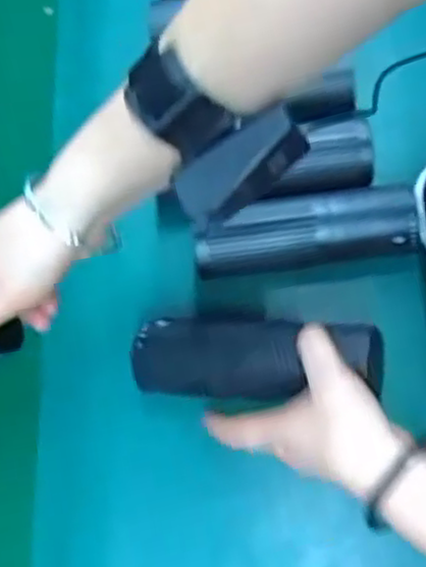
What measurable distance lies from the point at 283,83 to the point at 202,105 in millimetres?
43

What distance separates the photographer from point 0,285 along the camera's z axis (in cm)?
42.3

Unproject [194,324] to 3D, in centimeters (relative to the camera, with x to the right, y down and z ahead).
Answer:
(-1.1, 2.7, 51.1)

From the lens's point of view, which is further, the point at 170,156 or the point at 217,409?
the point at 217,409

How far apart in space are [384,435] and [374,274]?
7.57 inches

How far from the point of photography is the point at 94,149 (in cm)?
39.1

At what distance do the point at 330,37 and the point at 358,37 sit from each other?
0.016m

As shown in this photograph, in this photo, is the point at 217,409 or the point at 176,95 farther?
the point at 217,409

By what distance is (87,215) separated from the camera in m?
0.404

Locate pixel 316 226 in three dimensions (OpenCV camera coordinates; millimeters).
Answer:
(76, -42, 526)

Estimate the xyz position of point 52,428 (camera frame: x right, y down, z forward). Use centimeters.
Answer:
(-11.0, 10.0, 54.7)

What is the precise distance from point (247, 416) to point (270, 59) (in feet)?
0.727

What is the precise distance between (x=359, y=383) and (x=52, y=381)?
9.21 inches

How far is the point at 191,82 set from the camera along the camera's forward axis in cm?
35.8

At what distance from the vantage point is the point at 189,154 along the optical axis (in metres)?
0.373

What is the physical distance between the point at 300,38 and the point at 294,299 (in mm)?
250

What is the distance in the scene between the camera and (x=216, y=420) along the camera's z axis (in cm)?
48.3

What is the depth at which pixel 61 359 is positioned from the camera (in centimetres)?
54.4

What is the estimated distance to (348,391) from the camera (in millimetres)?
416

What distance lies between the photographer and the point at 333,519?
0.526 meters
